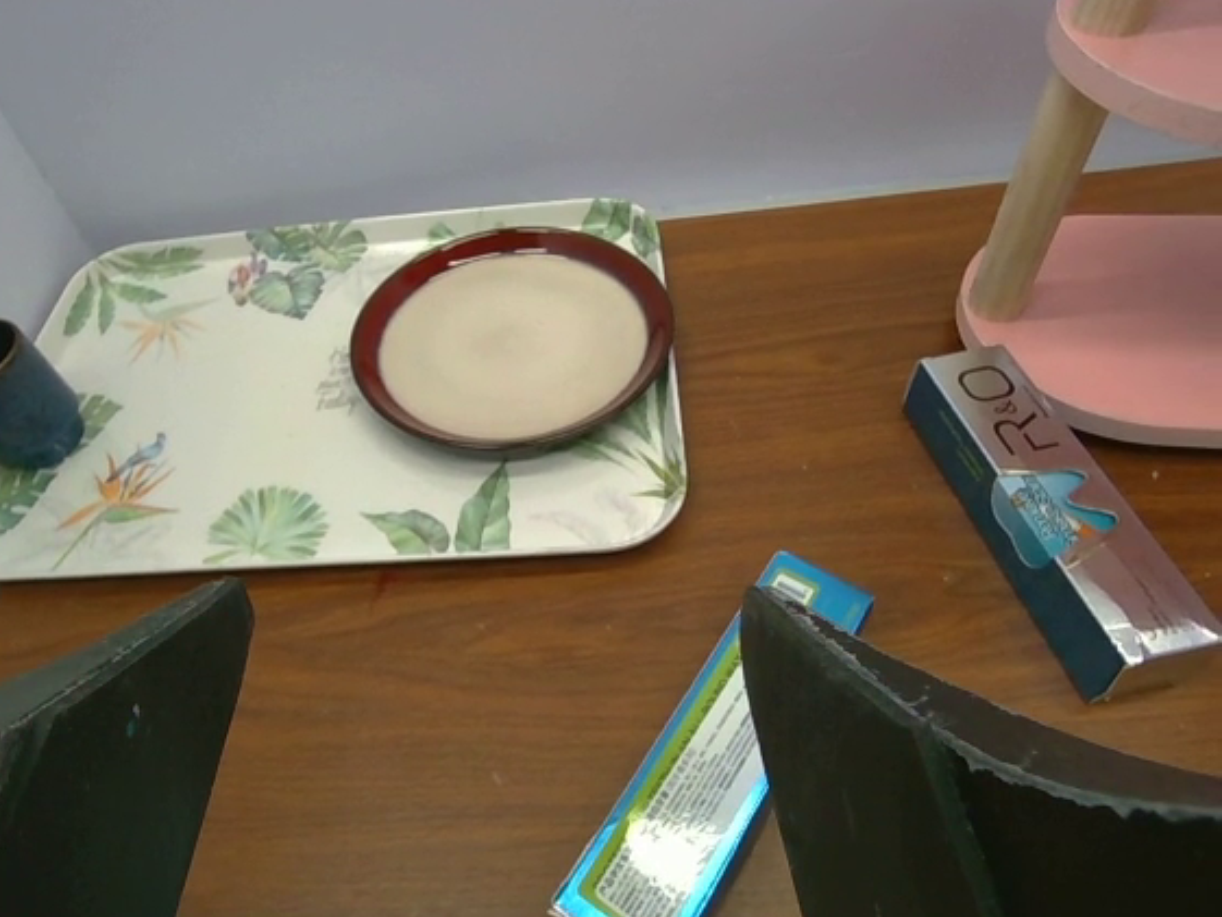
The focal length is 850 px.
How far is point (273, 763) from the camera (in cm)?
40.5
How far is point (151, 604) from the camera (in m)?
0.473
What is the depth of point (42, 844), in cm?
8.5
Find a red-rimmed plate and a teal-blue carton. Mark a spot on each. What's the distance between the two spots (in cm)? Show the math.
Red-rimmed plate: at (512, 338), depth ≈ 54.6 cm
Teal-blue carton: at (643, 883), depth ≈ 31.6 cm
Offset across the image ≈ 24.5 cm
Depth offset = 54.6 - 31.6 = 23.0 cm
Straight-line distance = √(offset across the image² + depth offset²) = √(24.5² + 23.0²) = 33.6 cm
